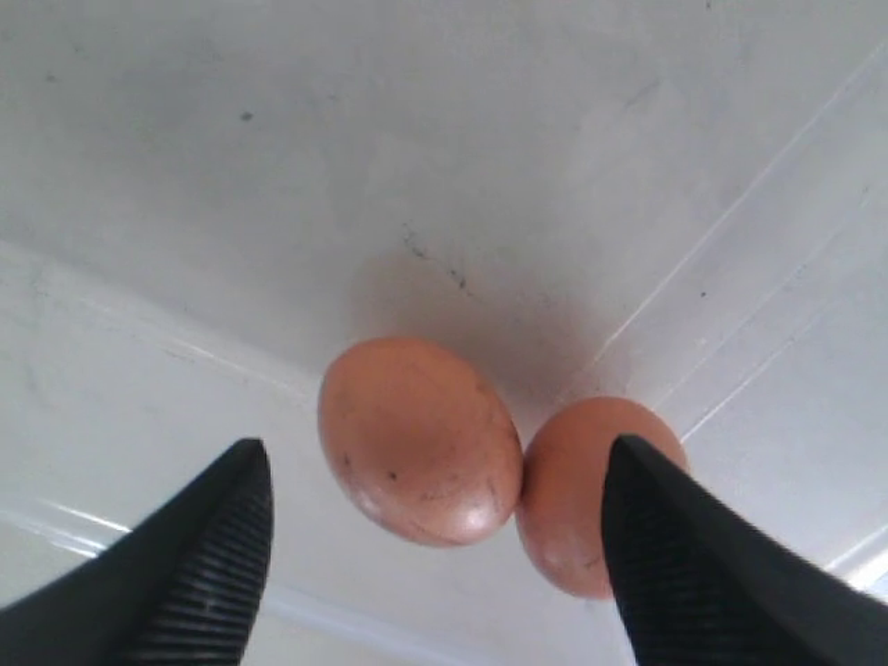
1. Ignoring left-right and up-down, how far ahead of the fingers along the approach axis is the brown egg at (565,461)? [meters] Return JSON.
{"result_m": 0.029}
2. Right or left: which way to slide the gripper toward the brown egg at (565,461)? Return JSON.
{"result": "right"}
